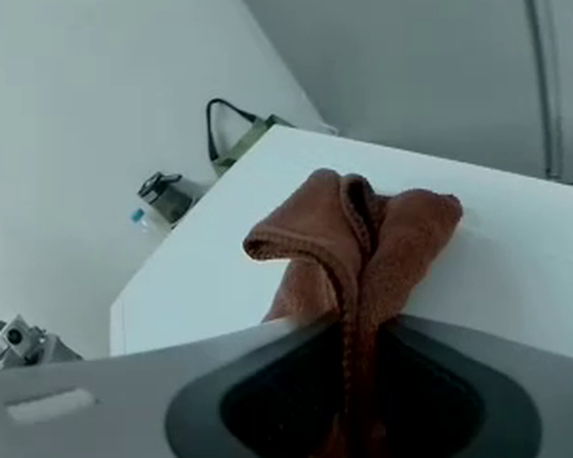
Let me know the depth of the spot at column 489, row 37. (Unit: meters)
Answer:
Roughly 0.263m.
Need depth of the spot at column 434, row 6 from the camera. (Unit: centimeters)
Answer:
I'd say 28.0cm.
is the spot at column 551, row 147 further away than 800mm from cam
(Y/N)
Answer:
N
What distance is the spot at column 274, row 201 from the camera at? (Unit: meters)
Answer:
About 0.249m from the camera.
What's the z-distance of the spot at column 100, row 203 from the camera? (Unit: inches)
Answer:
Estimated at 25.9in.
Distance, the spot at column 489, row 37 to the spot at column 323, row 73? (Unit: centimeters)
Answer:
About 34.8cm.
